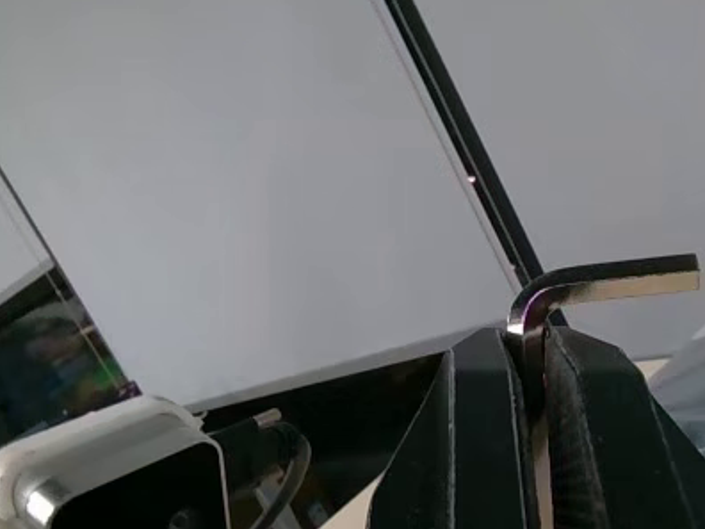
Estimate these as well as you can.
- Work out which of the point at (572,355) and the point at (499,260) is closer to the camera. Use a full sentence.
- Looking at the point at (572,355) and the point at (499,260), the camera sits closer to the point at (572,355).
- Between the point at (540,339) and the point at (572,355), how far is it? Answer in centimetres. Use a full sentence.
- Measured point to point, the point at (572,355) and the point at (540,339) are 1.2 centimeters apart.
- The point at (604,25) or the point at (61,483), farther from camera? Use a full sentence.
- Ranking the point at (604,25) and the point at (61,483) by depth, the farther comes out as the point at (604,25).
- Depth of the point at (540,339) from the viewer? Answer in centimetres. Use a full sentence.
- Measured from the camera, the point at (540,339) is 9.1 centimeters away.
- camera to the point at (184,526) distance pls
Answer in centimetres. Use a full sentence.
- From where the picture was taken, the point at (184,526) is about 16.5 centimeters away.
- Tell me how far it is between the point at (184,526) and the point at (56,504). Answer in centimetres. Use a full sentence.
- The distance of the point at (184,526) from the point at (56,504) is about 3.2 centimeters.
